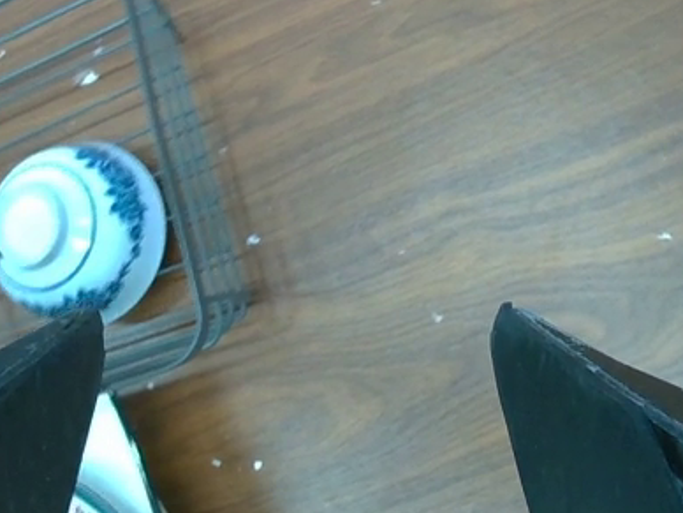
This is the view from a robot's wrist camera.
Input: Does the dish rack at pixel column 34, row 43 come after or before the image centre in a right-to-left scan?
Output: After.
Input: A vertical line starts at the photo's centre and slides sideways. To reach a side edge without ever crossing the dish rack at pixel column 34, row 43, which way should it slide, left or right?
Output: Right.
